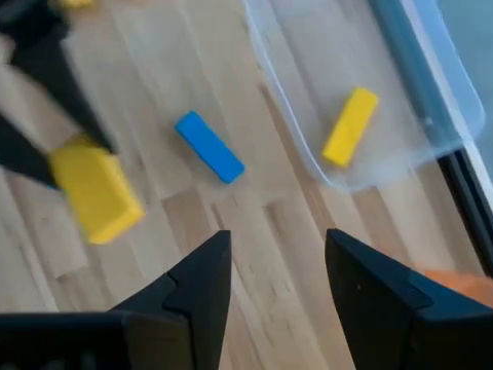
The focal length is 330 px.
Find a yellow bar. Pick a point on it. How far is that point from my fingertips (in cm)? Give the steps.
Where the fingertips would meet: at (283, 242), depth ≈ 10.9 cm
Yellow bar: at (348, 132), depth ≈ 31.8 cm
Ahead = object depth - fingertip depth = 31.8 - 10.9 = 20.9 cm
Right of the fingertips ≈ 8.2 cm
Down from the fingertips ≈ -7.0 cm
Straight-line distance = √(ahead² + right² + down²) = √(20.9² + 8.2² + (-7.0)²) = 23.5 cm
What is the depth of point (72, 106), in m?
0.17
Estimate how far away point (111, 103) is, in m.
0.33
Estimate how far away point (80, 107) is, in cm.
16.9
